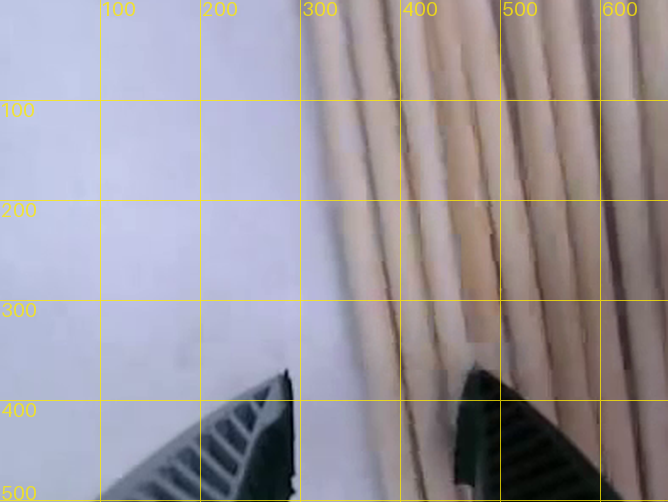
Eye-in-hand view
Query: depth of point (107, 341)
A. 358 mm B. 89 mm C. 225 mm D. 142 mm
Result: D.
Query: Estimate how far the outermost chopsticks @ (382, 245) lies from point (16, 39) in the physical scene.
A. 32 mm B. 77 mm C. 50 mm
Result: B.
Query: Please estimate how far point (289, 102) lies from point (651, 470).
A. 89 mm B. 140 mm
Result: A.
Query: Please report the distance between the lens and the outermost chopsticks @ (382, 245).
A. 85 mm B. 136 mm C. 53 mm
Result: B.
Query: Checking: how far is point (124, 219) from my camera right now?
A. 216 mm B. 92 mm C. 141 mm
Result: C.
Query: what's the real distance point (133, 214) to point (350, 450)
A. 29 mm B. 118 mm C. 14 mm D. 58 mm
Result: D.
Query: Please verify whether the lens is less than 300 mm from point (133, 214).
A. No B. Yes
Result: B.
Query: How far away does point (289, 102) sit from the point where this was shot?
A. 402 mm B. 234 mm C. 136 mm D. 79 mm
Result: C.
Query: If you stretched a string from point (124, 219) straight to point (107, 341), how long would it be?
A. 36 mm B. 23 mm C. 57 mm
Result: B.
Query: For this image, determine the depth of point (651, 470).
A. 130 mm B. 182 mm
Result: A.
